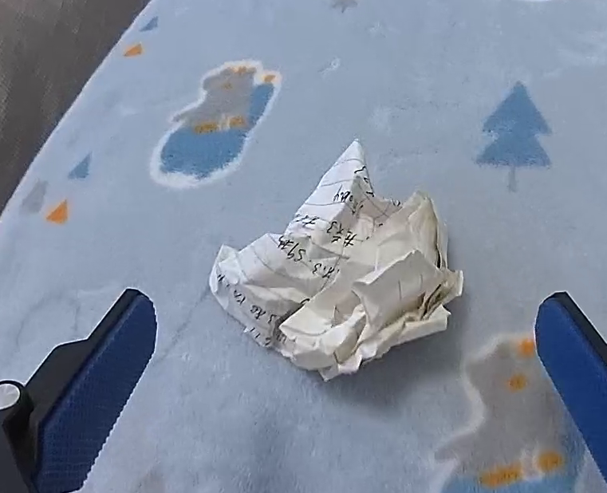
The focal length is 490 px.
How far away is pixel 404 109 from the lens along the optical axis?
0.222m

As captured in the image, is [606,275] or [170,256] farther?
[170,256]

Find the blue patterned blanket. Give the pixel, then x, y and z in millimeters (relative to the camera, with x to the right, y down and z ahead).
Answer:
[506, 25], at (114, -123, 239)

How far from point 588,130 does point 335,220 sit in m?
0.133

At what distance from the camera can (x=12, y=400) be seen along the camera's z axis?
73 mm

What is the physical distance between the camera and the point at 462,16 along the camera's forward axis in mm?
249

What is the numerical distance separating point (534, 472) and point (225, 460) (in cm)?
10.2

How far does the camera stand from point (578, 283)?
6.33 inches

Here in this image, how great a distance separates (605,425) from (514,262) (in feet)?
0.331

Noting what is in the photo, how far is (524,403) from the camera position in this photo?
0.146 meters

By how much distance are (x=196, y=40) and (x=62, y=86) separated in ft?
1.781

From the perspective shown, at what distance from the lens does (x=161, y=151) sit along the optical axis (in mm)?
242

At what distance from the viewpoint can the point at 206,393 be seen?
0.174m

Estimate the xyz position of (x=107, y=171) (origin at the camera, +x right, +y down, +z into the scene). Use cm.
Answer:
(-10.5, -3.7, 24.3)

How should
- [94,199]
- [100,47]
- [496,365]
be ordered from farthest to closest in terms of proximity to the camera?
[100,47]
[94,199]
[496,365]

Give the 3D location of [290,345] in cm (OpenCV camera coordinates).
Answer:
(-0.5, 3.4, 16.6)

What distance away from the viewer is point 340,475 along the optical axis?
15.0 centimetres

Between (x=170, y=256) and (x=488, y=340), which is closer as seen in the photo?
(x=488, y=340)
